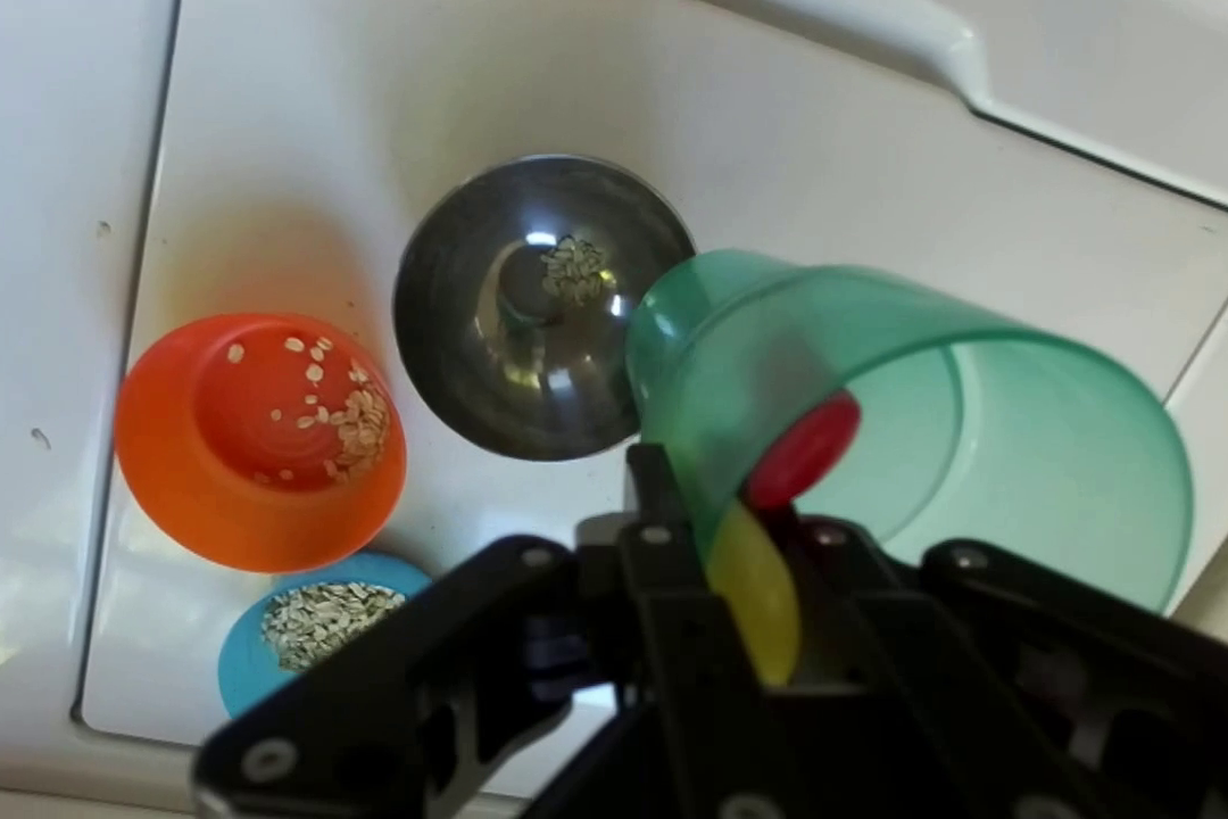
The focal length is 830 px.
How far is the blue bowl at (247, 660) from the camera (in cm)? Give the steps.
Actual size ≈ 9.9 cm
Edge pixels: (218, 677), (392, 556)
Apparent size = sqrt((392 - 218)^2 + (677 - 556)^2) = 212 px
Distance = focal length * actual size / apparent size = 830 * 9.9 / 212 = 38.8 cm
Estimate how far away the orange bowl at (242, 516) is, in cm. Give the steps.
Actual size ≈ 11.4 cm
Edge pixels: (260, 314), (260, 572)
Apparent size = 572 - 314 = 258 px
Distance = focal length * actual size / apparent size = 830 * 11.4 / 258 = 36.7 cm
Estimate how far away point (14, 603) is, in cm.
42.0
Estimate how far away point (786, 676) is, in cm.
12.6
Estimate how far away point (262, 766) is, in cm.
8.2
